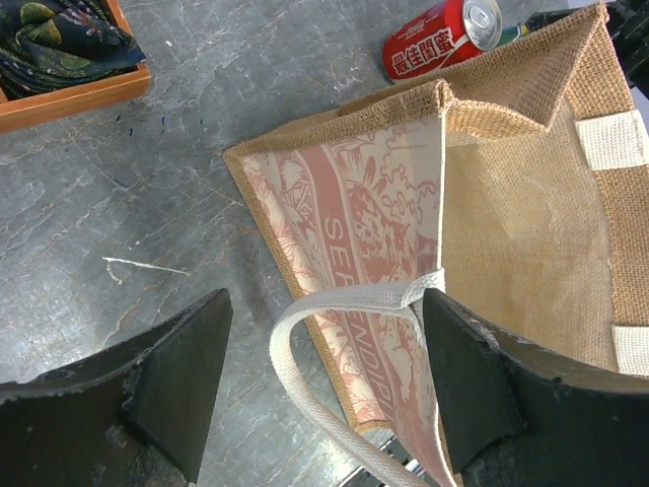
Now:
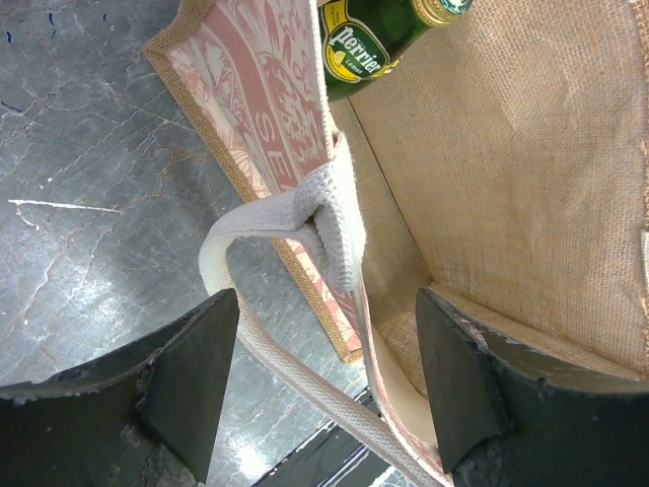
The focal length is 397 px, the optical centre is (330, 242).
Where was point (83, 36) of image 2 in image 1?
[183, 133]
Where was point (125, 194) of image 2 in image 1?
[193, 259]
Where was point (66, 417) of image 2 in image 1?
on the gripper
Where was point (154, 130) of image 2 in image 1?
[224, 208]
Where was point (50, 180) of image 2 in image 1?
[137, 243]
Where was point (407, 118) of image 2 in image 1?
hidden
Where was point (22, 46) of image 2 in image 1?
[139, 138]
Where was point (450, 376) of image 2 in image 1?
on the gripper
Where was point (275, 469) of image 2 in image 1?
out of view
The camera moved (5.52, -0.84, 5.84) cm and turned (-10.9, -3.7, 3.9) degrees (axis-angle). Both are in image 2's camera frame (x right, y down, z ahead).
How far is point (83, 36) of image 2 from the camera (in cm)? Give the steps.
In image 1: (183, 133)
Lens distortion: small
Without the rotation = (183, 133) rotated by (10.9, 3.7, -3.9) degrees = (192, 60)
Shift in x = 192 - 83 = 109 px
Pixels from centre = 192 - 330 = -138 px
Depth = (focal length * move right - pixels from centre * move ahead) / shift = (397 * 5.52 - (-138) * 5.84) / 109 = (2191.44 - (-805.92)) / 109 = 2997.36 / 109 = 27.5 cm
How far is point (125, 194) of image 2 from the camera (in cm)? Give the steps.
In image 1: (193, 259)
Lens distortion: small
Without the rotation = (193, 259) rotated by (10.9, 3.7, -3.9) degrees = (219, 192)
Shift in x = 219 - 125 = 94 px
Pixels from centre = 219 - 330 = -111 px
Depth = (focal length * move right - pixels from centre * move ahead) / shift = (397 * 5.52 - (-111) * 5.84) / 94 = (2191.44 - (-648.24)) / 94 = 2839.68 / 94 = 30.2 cm
